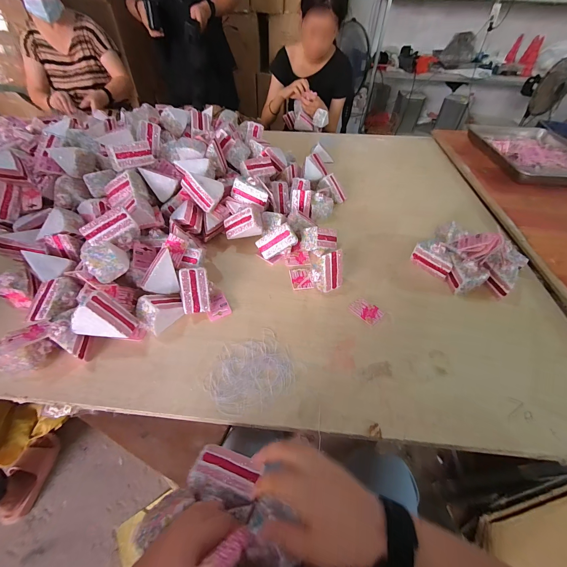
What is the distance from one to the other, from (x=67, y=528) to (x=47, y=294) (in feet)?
2.833

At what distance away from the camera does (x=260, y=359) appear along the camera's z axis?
1.466 feet

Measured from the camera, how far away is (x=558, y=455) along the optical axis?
364 millimetres

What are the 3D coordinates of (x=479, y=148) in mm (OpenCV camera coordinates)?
(777, -537, 1020)

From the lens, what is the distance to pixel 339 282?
53.9 centimetres

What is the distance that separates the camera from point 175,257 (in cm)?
52.3

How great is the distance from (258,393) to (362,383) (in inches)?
6.72

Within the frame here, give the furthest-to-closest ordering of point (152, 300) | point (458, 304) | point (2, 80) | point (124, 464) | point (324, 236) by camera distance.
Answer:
1. point (2, 80)
2. point (124, 464)
3. point (324, 236)
4. point (458, 304)
5. point (152, 300)

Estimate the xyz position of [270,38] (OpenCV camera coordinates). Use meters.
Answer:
(-0.091, -1.686, 1.774)

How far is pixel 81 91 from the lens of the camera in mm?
1206

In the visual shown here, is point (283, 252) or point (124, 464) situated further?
point (124, 464)

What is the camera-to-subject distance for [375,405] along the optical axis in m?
0.403

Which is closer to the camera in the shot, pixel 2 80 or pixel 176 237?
pixel 176 237

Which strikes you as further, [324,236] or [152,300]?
[324,236]

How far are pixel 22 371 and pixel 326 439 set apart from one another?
0.650 meters

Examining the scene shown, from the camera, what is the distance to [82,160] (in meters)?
0.577

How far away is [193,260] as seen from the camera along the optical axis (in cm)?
51.7

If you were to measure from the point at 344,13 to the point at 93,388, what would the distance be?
1.493 meters

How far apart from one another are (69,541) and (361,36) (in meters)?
2.684

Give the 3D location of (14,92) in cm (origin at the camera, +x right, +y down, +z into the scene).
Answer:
(-177.9, -126.8, 170.5)

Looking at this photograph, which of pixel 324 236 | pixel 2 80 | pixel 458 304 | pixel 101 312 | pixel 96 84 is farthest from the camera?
pixel 2 80

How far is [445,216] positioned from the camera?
28.18 inches

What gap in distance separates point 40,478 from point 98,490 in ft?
0.649
